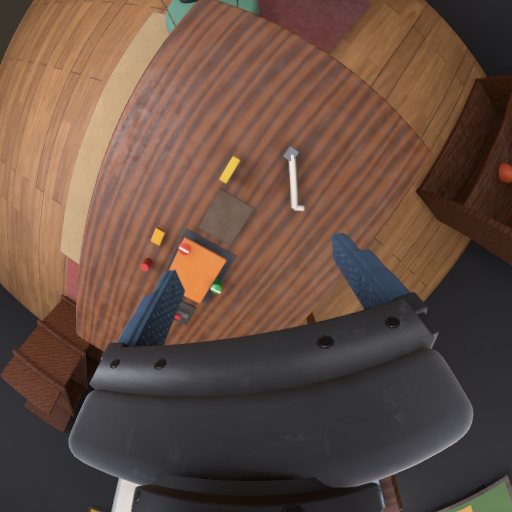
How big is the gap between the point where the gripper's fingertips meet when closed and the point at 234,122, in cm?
44.7

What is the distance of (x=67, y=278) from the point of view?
1.550 metres

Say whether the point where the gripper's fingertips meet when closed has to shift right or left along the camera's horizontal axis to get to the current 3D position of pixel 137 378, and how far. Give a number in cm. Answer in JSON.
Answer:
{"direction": "left", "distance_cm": 3.5}

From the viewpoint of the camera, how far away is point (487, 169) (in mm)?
740

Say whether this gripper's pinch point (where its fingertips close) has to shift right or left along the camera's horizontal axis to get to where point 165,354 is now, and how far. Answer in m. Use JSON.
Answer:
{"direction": "left", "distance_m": 0.028}

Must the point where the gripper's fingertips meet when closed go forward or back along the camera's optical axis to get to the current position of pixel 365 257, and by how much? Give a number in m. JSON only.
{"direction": "back", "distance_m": 0.045}

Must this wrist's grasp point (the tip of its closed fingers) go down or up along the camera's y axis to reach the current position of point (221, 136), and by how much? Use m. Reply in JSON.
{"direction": "up", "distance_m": 0.290}

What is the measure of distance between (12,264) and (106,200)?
2.667 meters

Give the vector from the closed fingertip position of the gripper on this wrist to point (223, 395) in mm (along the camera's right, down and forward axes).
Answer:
(-7, 30, -103)

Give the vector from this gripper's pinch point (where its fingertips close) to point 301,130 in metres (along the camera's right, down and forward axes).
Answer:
(0.111, -0.307, 0.317)

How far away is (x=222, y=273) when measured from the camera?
2.079 feet

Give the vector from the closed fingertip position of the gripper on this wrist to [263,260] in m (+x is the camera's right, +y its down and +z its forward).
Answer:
(0.023, 0.006, 0.471)

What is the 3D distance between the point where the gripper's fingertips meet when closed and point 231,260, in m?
0.468

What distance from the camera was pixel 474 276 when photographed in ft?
4.320

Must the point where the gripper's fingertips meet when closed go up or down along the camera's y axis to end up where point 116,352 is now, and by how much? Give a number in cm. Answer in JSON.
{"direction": "down", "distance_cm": 3.0}

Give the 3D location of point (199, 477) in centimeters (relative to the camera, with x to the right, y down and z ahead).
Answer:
(-1.1, 4.5, 2.8)

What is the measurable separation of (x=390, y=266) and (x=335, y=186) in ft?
4.538

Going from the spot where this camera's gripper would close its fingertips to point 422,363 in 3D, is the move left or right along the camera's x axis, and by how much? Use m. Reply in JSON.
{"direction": "right", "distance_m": 0.041}

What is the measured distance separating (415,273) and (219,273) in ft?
5.890

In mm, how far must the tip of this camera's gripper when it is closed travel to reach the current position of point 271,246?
456
